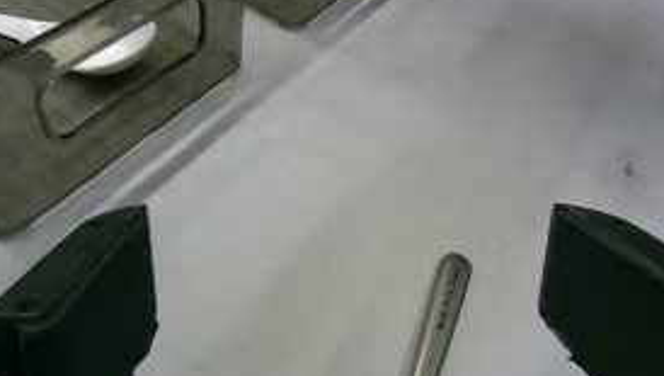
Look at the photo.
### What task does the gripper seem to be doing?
Picking up a metal utensil

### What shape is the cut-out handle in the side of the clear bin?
It is a long opening with rounded corners.

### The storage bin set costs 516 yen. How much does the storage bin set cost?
The storage bin set costs 516 yen.

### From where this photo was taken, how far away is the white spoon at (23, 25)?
~9.9 inches

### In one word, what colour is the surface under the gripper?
White

